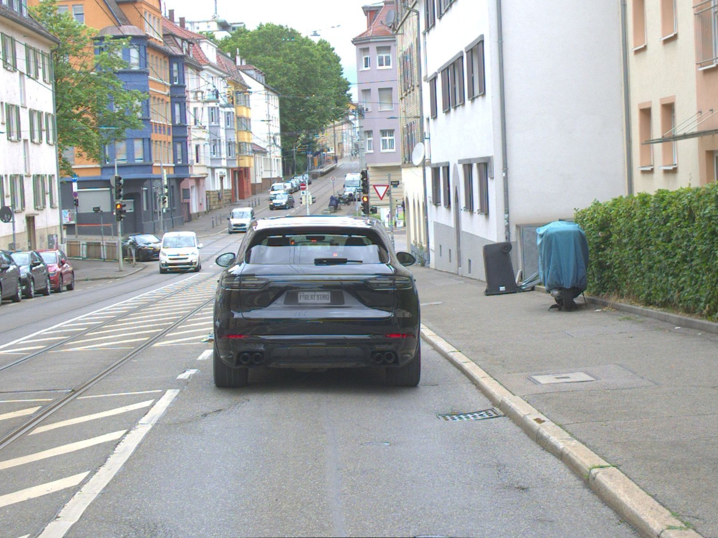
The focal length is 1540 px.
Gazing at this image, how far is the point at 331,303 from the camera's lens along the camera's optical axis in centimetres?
1370

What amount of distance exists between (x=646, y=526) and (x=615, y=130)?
1122 inches

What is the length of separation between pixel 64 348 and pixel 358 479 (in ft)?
44.5

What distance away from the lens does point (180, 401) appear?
1386 cm

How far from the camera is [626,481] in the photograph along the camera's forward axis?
8553 millimetres

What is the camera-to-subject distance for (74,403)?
14553 mm

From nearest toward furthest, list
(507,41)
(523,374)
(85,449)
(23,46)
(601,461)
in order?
1. (601,461)
2. (85,449)
3. (523,374)
4. (507,41)
5. (23,46)

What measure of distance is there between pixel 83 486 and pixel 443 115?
43.9 m

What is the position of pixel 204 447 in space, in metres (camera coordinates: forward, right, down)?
(10.89, -1.09, 1.26)

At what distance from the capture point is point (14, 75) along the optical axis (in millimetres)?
61435

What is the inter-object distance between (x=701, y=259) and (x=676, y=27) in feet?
43.4

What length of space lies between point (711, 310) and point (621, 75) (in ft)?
57.1

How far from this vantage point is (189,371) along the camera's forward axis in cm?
1713

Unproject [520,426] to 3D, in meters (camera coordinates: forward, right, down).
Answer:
(11.95, 1.26, 1.21)

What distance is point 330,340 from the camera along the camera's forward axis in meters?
13.6

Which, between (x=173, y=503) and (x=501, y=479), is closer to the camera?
(x=173, y=503)

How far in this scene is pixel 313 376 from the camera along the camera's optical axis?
14155 mm

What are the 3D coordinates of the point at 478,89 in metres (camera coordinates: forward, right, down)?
(40.83, 3.17, -4.74)

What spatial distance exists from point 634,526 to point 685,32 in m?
24.4

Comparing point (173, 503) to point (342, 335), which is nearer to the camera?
point (173, 503)

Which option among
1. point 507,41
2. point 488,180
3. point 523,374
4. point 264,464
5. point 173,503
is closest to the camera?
point 173,503

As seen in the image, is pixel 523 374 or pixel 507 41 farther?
pixel 507 41

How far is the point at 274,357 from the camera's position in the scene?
46.1 feet
